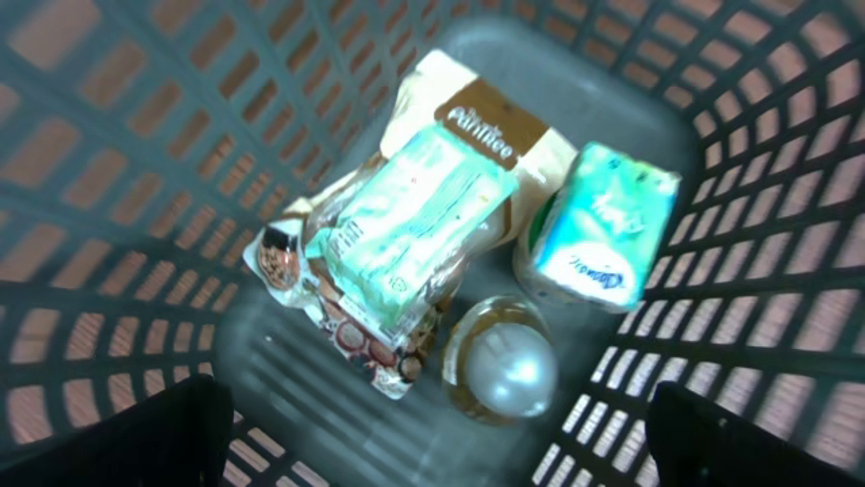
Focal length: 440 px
Input: Moving the basket seen at (193, 108) toward the pale green packet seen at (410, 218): is that a move to the left or to the right in this view? Answer in JSON.
Output: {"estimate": "right"}
Input: On screen, relative to the pale green packet, is the basket seen at (193, 108) up or down? Answer in JSON.
Output: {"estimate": "up"}
Input: In terms of width, is the pale green packet larger than 4 centimetres? Answer in JSON.
Output: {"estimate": true}
